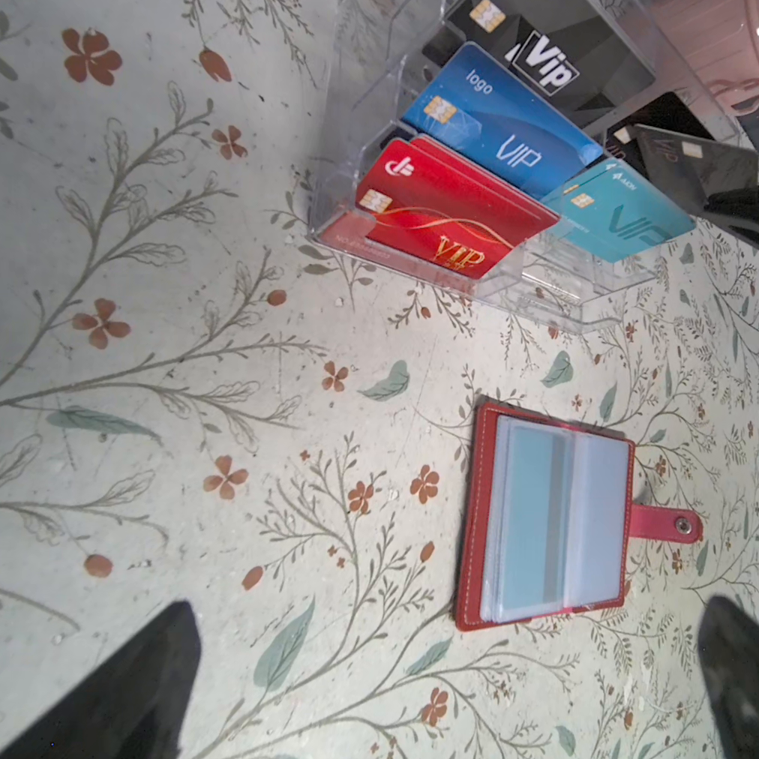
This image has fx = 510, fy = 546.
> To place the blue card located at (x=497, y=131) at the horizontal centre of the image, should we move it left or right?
Left
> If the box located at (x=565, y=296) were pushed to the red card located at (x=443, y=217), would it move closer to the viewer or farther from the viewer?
Closer
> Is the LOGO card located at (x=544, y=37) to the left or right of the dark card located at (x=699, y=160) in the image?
Left
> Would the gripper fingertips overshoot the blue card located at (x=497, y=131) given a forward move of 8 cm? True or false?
False
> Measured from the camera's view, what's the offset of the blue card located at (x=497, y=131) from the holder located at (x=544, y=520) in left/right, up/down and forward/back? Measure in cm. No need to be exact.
3 cm to the left, 17 cm up and 8 cm back
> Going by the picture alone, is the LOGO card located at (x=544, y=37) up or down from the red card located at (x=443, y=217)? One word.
Up
